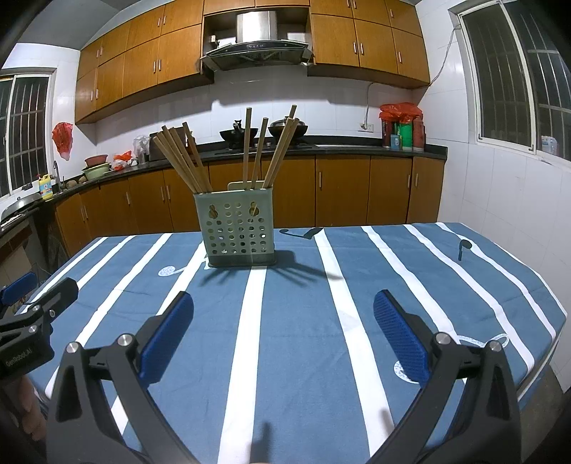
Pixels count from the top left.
Is there a perforated grey-green utensil holder in view? True or false? True
From where the camera is, is pixel x=166, y=401 the more distant one compared to pixel x=384, y=349? True or false? False
Report the depth value at pixel x=139, y=352. Looks like 2.3 in.
